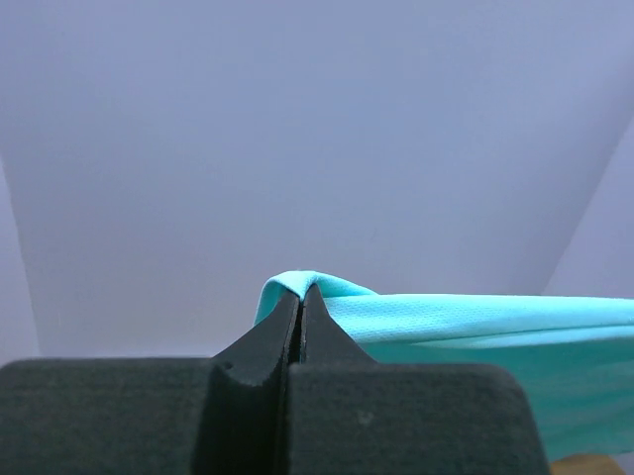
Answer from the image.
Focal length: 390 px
### Say the depth of point (x=237, y=99). I need it in inches. Reply in plain English.
Its depth is about 25.2 inches.

### Estimate depth: point (x=237, y=384). I need it in inches. Reply in plain English.
1.6 inches.

### Estimate the camera's range to point (x=111, y=49). I need it in inches. Reply in plain English.
About 22.3 inches from the camera.

### Need depth of point (x=217, y=326) from the camera. I need it in inches. Reply in plain English.
It's about 33.4 inches away.

### From this vantage point, how far off is point (x=136, y=269)? I need it in inches. Reply in plain English.
29.2 inches from the camera.

### how far apart point (x=111, y=49) and point (x=302, y=38)
I need it in inches. Reply in plain English.
I get 11.3 inches.

